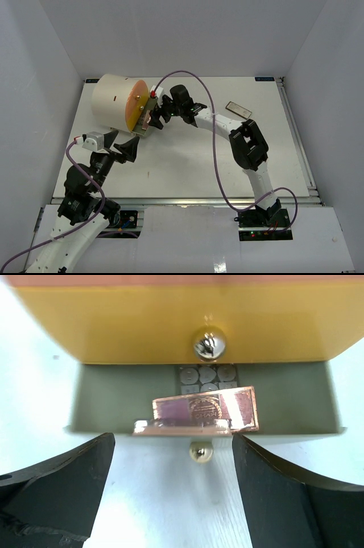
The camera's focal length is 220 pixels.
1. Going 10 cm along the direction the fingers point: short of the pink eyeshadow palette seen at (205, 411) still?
nope
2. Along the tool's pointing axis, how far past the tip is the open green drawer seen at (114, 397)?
6.6 cm
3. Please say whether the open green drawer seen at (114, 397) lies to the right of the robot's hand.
nope
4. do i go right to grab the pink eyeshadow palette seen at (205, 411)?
yep
